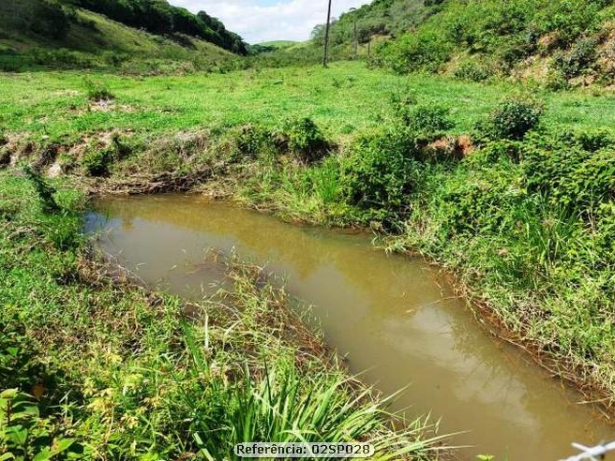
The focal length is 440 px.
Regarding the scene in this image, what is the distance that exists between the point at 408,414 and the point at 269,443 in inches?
84.9

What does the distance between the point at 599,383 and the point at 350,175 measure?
225 inches

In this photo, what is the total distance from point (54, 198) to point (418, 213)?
823 cm

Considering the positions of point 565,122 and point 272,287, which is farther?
point 565,122

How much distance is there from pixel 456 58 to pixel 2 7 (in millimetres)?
53186

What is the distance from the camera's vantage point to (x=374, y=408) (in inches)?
148

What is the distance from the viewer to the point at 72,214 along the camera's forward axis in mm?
9563

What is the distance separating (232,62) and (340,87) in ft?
62.7

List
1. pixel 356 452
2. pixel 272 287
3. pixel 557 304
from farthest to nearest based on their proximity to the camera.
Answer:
pixel 272 287, pixel 557 304, pixel 356 452

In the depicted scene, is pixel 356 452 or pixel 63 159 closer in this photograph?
pixel 356 452

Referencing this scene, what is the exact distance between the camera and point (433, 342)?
20.0 feet

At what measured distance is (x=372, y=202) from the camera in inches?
368

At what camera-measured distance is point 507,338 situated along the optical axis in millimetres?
6024

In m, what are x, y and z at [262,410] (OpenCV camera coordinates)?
(-0.36, 1.41, 3.46)

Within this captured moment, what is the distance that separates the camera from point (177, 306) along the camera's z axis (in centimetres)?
617

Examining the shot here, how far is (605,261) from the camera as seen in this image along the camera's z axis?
5.83 meters

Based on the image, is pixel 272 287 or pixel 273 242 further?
pixel 273 242

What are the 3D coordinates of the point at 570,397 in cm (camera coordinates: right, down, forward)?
(302, 192, 509)

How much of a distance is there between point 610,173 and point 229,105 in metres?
13.6

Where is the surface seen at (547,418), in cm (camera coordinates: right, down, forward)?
(264, 207, 488)

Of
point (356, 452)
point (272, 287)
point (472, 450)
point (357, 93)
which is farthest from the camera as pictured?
point (357, 93)

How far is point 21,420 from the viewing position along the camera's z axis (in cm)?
249

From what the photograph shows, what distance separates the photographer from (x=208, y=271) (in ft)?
25.2
